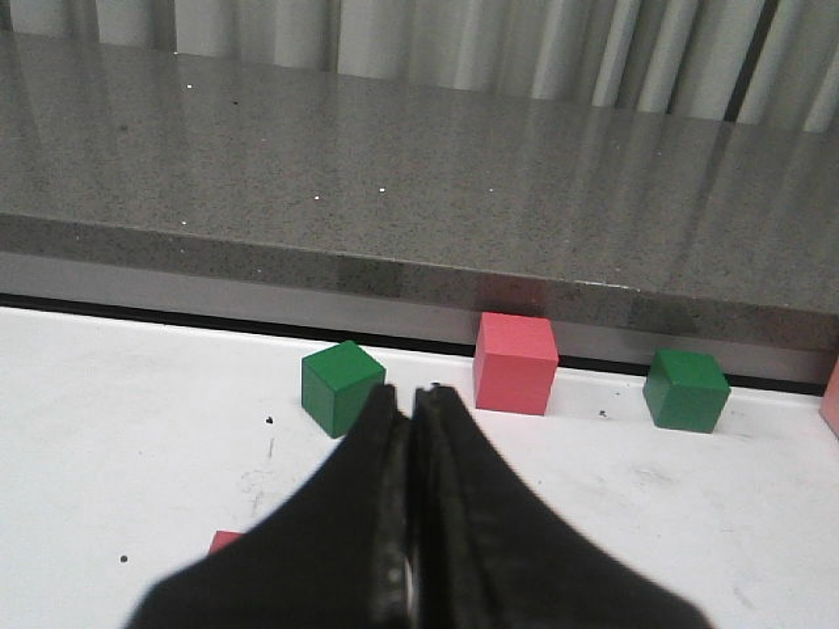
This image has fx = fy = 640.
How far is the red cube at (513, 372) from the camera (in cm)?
54.5
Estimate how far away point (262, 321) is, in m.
0.60
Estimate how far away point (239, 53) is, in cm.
112.8
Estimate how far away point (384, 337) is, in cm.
60.3
